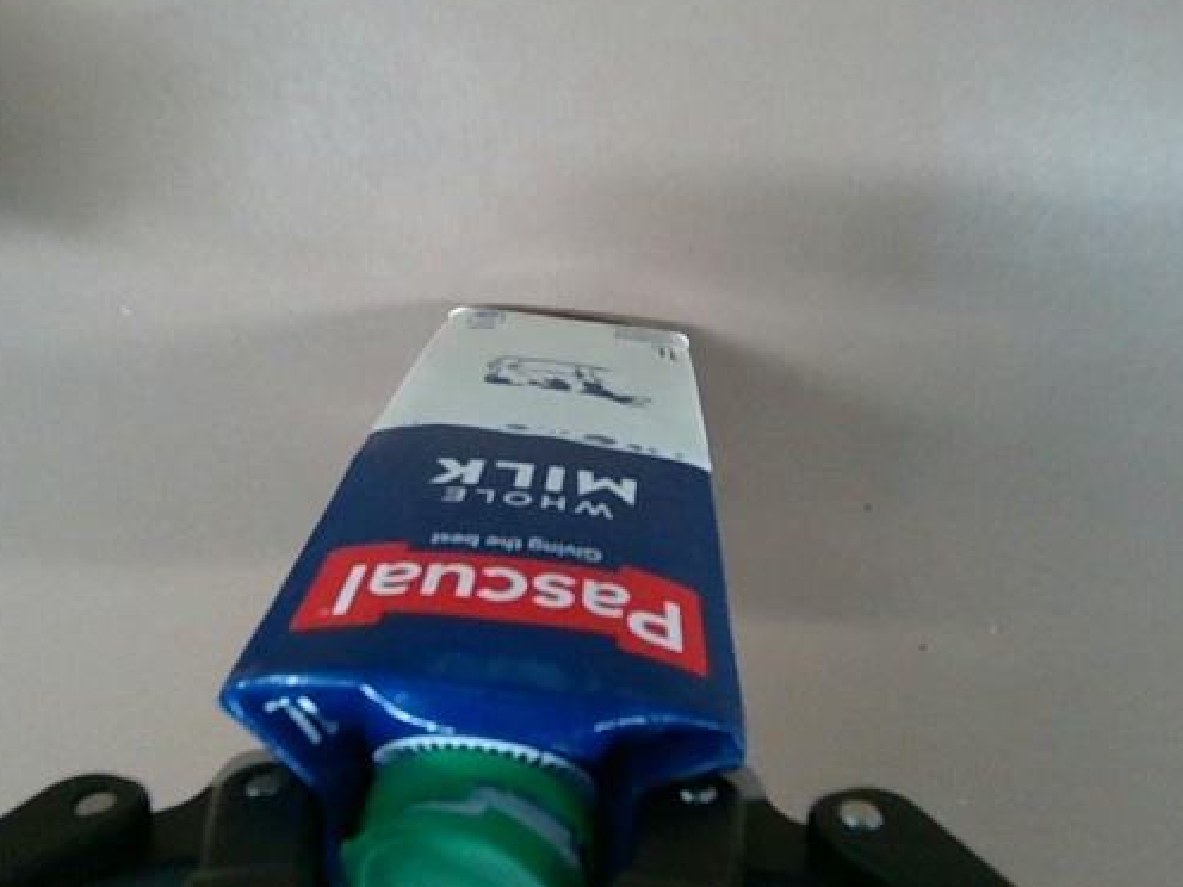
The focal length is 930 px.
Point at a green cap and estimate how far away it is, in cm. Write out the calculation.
Pixel: (463, 861)
Edges: (342, 853), (583, 853)
Size in the image = 583 - 342 = 241 px
True size ≈ 2.8 cm
Distance = focal length * true size / size in the image = 930 * 2.8 / 241 = 10.8 cm
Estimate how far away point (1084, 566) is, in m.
0.33
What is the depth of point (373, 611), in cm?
11.6
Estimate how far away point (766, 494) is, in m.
0.32
